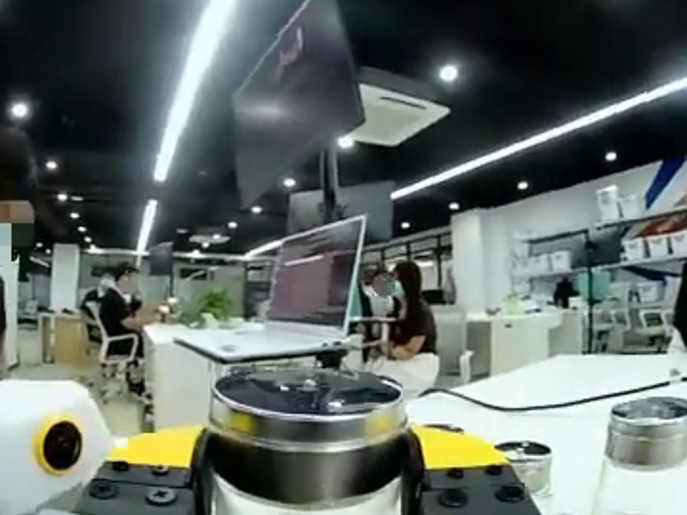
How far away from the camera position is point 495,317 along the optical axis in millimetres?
3480

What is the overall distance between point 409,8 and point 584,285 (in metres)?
2.86

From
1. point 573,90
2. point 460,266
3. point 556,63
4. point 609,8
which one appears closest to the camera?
point 609,8

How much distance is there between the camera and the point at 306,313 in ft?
2.74

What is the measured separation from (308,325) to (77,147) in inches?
181.63

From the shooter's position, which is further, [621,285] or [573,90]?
[621,285]

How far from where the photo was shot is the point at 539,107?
11.908ft

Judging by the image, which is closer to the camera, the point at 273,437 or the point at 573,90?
the point at 273,437

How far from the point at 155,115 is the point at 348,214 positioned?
2.67 m

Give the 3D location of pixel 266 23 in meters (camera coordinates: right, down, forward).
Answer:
(-0.521, -1.671, 2.493)

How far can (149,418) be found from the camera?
224.1 centimetres

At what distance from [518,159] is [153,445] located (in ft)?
18.10

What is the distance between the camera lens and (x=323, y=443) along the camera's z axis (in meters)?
0.08

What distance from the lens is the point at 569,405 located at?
513 millimetres

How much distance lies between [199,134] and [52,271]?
362.9 centimetres

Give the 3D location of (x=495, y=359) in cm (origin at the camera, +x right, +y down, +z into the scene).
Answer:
(133.8, 88.9, 328.2)

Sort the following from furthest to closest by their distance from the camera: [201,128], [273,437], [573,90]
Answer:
[201,128], [573,90], [273,437]

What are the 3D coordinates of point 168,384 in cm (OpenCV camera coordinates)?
(-87.9, 65.6, 185.0)

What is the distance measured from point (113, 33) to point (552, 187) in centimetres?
559.9

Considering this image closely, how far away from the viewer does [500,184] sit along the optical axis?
549.3cm

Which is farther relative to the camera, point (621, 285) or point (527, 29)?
point (621, 285)

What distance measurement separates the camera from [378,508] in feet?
0.29

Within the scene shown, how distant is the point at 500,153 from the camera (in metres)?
3.96
